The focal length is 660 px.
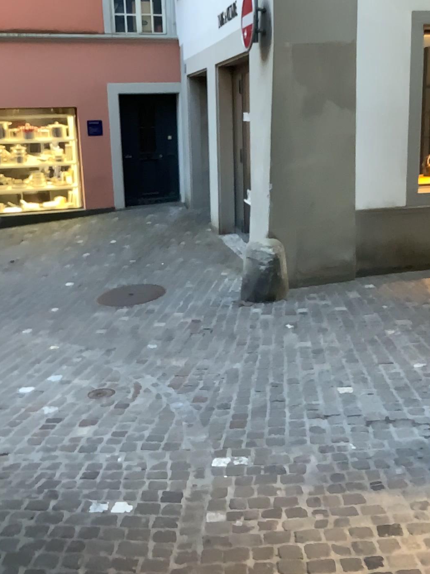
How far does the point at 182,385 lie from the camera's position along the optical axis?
4.35 meters

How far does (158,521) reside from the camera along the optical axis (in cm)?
271

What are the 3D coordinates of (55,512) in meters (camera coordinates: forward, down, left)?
(2.77, 0.92, 0.65)

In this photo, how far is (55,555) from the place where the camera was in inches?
96.3

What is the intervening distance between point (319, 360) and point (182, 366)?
952 mm

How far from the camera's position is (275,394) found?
13.5 ft

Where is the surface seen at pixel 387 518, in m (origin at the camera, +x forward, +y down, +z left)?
(2.64, 0.90, -0.67)

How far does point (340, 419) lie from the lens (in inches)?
145

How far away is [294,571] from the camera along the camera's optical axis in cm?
233

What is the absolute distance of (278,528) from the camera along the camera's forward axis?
2632 mm

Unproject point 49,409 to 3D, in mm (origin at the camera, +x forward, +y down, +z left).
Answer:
(3988, 730, 986)

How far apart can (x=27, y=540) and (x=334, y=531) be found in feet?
3.81

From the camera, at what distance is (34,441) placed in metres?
3.54

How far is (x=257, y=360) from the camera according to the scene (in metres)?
4.71
